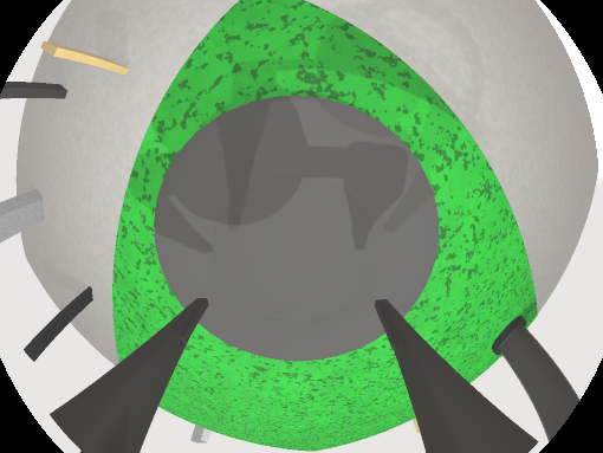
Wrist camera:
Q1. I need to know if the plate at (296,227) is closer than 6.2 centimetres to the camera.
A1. No.

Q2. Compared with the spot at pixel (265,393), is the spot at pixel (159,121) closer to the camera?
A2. Yes.

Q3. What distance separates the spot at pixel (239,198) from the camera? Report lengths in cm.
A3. 13.3 centimetres.

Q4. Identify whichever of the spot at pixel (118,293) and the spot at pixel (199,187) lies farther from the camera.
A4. The spot at pixel (118,293).

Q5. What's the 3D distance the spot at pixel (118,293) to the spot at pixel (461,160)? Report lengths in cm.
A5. 38.9 centimetres.

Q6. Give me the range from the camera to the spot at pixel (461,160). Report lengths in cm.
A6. 12.3 centimetres.

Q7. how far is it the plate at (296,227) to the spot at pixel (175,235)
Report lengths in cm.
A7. 9.1 centimetres.

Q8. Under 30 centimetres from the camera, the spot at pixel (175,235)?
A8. Yes.

